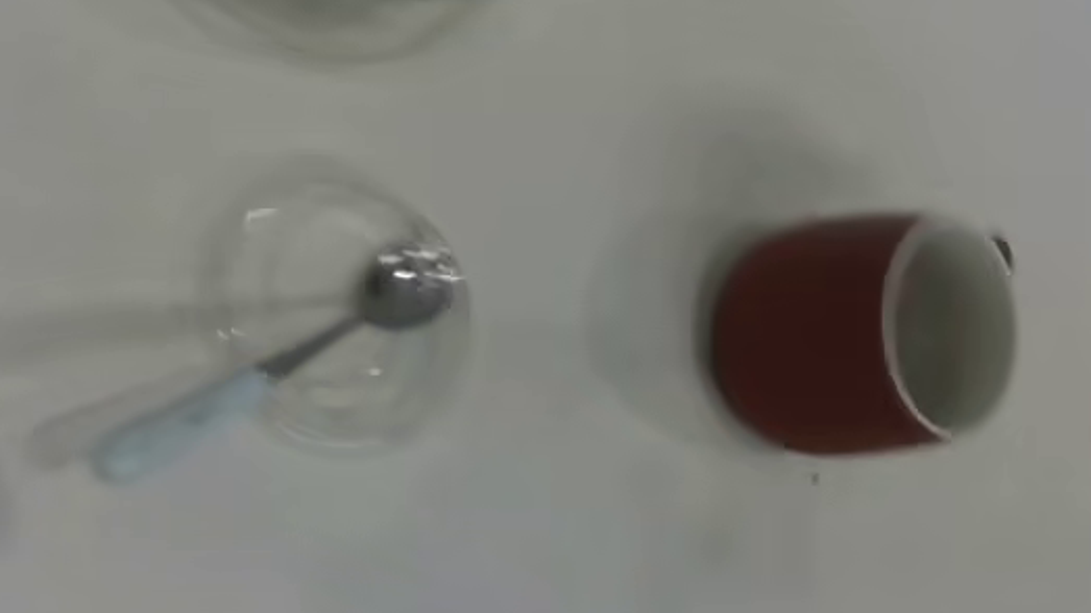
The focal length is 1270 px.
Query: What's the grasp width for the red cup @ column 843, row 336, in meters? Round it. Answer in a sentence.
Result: Edge to edge, the red cup @ column 843, row 336 spans 0.12 m.
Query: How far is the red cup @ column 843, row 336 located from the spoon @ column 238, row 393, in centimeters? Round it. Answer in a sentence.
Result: A string stretched from the red cup @ column 843, row 336 to the spoon @ column 238, row 393 would measure 21 cm.
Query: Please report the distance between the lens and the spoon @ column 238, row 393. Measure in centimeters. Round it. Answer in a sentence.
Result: From where the picture was taken, the spoon @ column 238, row 393 is about 39 cm away.
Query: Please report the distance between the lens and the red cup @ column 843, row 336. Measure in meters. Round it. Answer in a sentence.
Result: From where the picture was taken, the red cup @ column 843, row 336 is about 0.45 m away.
